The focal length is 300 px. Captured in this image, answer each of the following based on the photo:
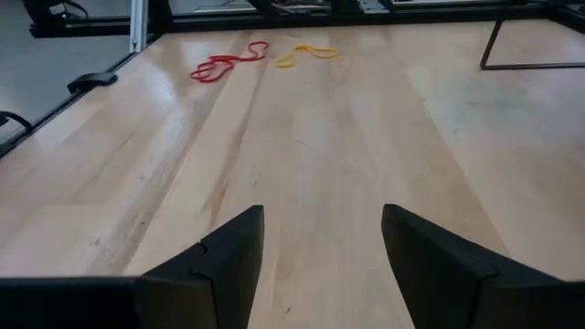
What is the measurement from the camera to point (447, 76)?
1.248ft

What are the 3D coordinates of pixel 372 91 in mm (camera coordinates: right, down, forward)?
(92, -91, 356)

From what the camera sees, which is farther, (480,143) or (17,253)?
(480,143)

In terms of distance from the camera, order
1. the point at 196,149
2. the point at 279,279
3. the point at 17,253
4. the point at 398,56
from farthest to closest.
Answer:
1. the point at 398,56
2. the point at 196,149
3. the point at 17,253
4. the point at 279,279

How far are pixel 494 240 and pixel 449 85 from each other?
0.232m

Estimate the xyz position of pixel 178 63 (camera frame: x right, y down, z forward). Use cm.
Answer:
(-18.1, -16.3, 46.3)

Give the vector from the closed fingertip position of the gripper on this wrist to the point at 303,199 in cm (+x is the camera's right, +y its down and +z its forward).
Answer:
(-0.4, 0.5, 11.5)

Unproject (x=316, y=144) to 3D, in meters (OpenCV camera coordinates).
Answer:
(0.020, -0.022, 0.278)

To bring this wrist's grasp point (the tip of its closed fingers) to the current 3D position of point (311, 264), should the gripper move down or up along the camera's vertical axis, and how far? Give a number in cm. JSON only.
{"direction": "down", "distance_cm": 4.0}

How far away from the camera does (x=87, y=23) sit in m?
0.609

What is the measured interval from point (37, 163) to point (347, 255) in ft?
0.970

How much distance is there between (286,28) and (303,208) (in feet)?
1.524

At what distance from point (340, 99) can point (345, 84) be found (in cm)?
3.9

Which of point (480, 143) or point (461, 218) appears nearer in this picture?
point (461, 218)

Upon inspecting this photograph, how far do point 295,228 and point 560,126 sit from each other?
10.84 inches

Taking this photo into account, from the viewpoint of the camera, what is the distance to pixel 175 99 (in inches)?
14.43

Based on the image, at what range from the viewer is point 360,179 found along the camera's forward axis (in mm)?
238

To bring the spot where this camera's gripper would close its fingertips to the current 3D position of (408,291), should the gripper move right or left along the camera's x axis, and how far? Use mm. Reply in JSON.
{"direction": "right", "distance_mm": 23}

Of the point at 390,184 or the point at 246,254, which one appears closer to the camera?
the point at 246,254

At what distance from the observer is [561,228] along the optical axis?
0.194 metres

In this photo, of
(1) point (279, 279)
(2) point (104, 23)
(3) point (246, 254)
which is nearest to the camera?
(3) point (246, 254)

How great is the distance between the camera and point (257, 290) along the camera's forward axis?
0.173m

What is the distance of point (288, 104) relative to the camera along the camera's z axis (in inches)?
13.38

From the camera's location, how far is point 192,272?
6.0 centimetres

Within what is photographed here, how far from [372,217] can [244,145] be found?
138mm

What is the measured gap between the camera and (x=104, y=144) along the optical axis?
0.296 meters

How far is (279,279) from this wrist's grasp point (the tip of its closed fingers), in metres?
0.085
